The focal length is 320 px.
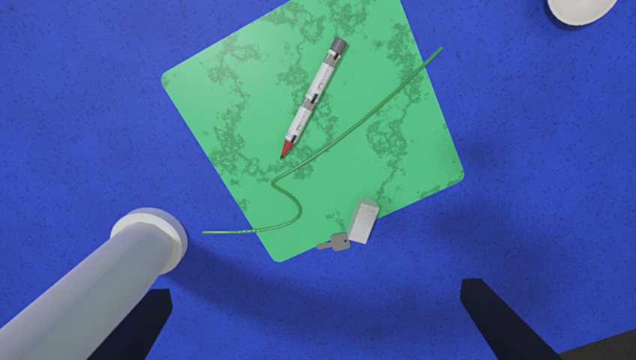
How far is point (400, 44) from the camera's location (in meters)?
0.350

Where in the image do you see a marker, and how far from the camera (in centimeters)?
(313,94), 35.2 centimeters

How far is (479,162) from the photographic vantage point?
0.394 meters

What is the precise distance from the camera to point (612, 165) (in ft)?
1.299

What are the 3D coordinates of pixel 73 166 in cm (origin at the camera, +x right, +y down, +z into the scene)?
(-29.9, -1.7, 39.1)

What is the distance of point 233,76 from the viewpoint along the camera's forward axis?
1.178 feet

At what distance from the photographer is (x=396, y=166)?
0.394 m

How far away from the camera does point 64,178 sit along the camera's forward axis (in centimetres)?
39.6

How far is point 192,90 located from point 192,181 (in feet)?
0.361

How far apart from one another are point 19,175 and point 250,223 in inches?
11.35

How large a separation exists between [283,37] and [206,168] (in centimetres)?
17.9

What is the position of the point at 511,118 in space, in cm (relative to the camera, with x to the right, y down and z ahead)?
(22.8, -7.2, 37.7)

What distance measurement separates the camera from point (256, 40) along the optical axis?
0.348 metres

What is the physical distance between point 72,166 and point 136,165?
7.8 centimetres

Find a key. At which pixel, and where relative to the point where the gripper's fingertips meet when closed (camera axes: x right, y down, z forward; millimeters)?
(336, 242), offset (25, 43, 311)

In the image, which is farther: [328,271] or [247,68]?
[328,271]

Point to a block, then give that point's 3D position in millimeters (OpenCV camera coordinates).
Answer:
[362,220], at (55, 49, 393)

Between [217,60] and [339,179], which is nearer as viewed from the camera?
[217,60]

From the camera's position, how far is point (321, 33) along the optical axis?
34.6cm

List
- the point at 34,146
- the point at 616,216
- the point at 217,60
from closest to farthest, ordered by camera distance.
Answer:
the point at 217,60 → the point at 34,146 → the point at 616,216
